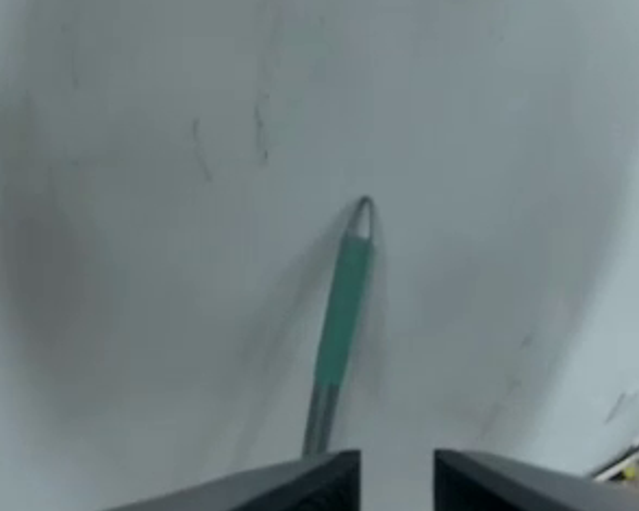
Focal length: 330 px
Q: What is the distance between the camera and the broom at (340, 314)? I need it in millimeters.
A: 193 millimeters
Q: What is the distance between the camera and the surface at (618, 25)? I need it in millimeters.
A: 186 millimeters
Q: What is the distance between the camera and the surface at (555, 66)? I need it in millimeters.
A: 194 millimeters
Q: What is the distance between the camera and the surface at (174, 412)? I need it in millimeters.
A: 230 millimeters
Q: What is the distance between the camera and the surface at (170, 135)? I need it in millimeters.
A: 176 millimeters
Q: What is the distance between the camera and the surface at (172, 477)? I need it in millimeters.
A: 250 millimeters
